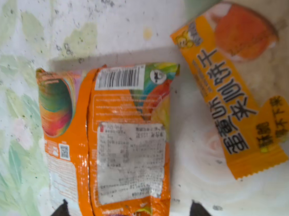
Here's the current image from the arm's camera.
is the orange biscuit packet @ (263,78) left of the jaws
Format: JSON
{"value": false}
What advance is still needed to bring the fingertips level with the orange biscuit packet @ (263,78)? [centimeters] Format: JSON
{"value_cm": 3.4}
